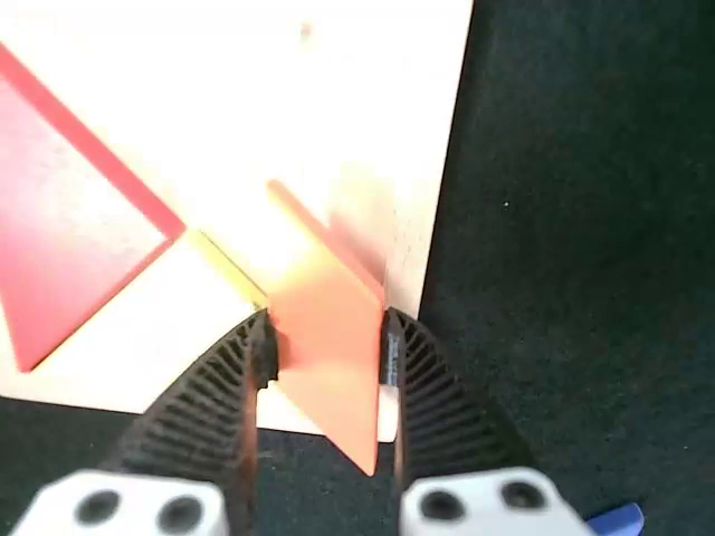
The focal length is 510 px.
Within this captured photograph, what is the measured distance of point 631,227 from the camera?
5.05 inches

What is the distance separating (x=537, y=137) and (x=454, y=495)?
0.083 metres

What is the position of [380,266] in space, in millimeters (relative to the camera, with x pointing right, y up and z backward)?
(8, -2, -136)

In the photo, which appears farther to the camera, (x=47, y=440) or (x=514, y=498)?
(x=47, y=440)

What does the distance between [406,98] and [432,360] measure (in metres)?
0.060

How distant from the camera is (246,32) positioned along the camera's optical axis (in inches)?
4.47

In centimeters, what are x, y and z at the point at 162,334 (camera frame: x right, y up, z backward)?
(-5.5, -2.2, -14.9)

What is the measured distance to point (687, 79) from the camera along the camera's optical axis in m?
0.113

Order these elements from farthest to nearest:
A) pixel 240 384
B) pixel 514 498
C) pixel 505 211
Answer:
pixel 505 211, pixel 240 384, pixel 514 498

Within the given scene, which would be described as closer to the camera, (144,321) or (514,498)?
(514,498)

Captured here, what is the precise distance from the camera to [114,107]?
0.123 meters

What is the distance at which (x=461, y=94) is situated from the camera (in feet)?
0.382

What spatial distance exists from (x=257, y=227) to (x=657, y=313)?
4.34 inches

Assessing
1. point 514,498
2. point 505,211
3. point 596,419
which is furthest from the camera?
point 596,419

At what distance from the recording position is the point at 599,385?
0.150 metres

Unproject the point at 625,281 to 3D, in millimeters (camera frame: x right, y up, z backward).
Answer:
(72, -6, -135)

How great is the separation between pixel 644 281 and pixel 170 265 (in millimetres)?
127

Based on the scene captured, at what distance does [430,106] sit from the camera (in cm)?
11.8

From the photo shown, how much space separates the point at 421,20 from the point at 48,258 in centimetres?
11.2

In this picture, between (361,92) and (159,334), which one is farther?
(159,334)

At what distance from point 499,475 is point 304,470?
104mm

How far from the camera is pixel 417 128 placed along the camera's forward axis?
0.120m

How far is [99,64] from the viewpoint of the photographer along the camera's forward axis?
4.65 inches
